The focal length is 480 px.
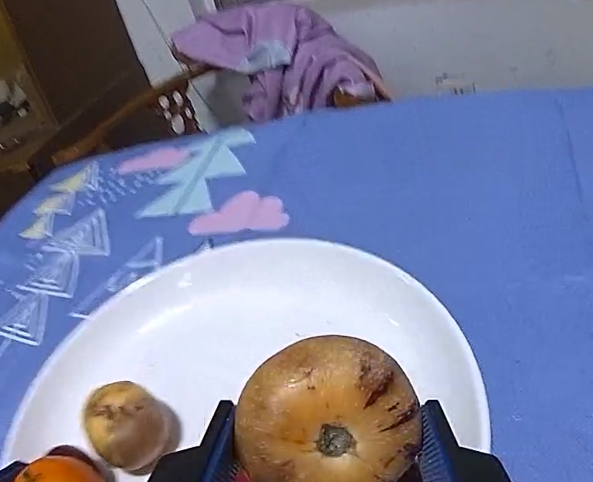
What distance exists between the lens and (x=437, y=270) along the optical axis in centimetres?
28.6

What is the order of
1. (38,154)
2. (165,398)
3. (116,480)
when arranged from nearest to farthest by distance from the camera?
(116,480) → (165,398) → (38,154)

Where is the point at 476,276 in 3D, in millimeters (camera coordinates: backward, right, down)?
(-273, 108, 20)

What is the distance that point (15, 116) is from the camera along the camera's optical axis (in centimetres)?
126.5

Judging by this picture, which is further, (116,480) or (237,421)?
(116,480)

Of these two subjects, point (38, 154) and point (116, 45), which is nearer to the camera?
point (38, 154)

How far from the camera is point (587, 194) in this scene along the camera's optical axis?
299 millimetres

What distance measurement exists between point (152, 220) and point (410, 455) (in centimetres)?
36.6

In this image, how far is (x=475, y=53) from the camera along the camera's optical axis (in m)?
1.10

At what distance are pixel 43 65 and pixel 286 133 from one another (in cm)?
88.0

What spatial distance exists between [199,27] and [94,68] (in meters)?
0.37

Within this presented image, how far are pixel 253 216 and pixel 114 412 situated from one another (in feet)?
0.67

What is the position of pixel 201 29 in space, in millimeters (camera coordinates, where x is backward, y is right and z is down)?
(-1001, -220, -484)

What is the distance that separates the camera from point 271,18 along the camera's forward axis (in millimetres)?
941

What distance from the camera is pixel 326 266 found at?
27.2cm

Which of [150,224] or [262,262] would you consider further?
[150,224]

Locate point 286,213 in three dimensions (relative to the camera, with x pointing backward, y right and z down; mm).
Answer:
(-370, -8, -21)

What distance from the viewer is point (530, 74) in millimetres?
1090

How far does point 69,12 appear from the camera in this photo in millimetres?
1052

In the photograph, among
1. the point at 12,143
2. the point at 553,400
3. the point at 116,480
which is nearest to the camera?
the point at 553,400

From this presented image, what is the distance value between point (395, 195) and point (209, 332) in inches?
6.65

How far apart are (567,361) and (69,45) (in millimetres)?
1266

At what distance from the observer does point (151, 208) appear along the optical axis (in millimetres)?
440
